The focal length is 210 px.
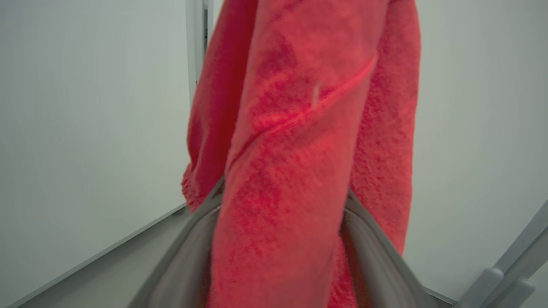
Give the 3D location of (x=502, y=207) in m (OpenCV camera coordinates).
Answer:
(0.512, 0.124, 0.446)

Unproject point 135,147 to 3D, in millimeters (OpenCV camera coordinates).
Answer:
(-371, -12, 557)

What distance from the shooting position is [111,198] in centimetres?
54.3

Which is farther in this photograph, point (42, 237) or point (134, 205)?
point (134, 205)

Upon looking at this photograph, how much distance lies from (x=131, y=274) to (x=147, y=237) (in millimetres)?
141

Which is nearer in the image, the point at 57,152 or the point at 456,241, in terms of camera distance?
the point at 57,152

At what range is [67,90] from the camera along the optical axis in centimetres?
39.8

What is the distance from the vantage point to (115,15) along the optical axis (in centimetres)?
42.9

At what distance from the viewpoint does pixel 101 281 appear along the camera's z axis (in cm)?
56.5

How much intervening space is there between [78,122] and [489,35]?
0.841 m

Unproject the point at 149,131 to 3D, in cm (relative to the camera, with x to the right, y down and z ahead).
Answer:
(-34.4, -5.7, 57.6)

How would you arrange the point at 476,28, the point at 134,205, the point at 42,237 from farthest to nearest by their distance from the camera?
the point at 134,205 → the point at 42,237 → the point at 476,28

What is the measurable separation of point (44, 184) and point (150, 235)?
39.3cm

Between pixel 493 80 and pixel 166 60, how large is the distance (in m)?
0.745

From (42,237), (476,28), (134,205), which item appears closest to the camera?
(476,28)

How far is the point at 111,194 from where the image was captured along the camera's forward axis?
0.542 m

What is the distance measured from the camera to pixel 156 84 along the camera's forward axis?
550mm

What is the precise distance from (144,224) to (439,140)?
0.853 m

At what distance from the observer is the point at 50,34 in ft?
1.150

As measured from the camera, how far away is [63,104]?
39.9 centimetres

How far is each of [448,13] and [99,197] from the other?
2.889 feet

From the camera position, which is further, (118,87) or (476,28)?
(118,87)

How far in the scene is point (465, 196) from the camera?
47.7cm
